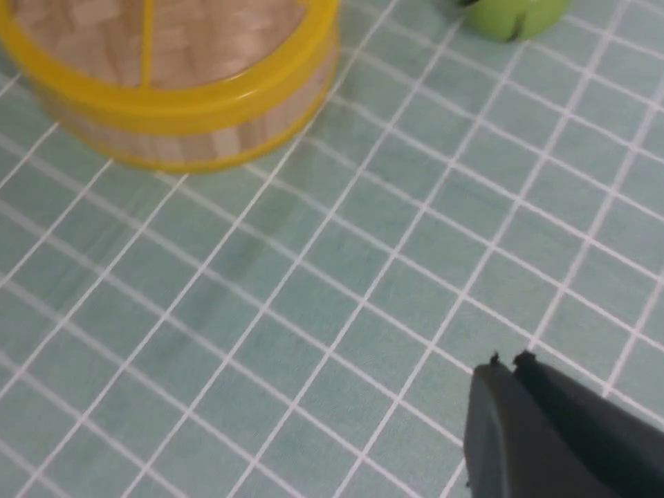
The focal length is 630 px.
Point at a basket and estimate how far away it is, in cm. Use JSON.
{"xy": [198, 144], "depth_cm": 39.1}
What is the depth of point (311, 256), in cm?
40.4
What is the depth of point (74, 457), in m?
0.370
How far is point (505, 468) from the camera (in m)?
0.083
